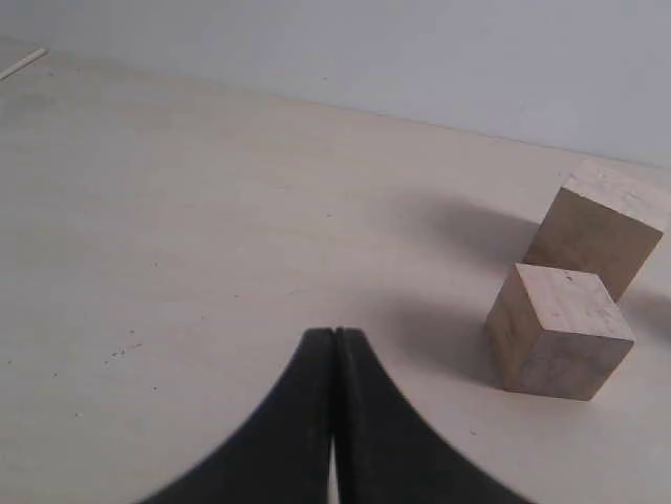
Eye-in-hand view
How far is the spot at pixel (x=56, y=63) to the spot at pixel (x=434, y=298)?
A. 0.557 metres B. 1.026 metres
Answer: A
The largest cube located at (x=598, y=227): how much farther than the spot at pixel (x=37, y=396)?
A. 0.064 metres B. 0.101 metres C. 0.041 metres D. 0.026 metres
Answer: B
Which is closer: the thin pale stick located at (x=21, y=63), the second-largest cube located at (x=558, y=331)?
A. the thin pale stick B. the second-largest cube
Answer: B
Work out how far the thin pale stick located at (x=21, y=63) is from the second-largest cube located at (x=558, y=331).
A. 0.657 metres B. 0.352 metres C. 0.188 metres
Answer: A
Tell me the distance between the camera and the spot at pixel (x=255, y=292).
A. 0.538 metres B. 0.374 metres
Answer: B
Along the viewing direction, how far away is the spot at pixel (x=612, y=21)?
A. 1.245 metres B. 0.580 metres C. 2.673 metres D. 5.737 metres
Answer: B
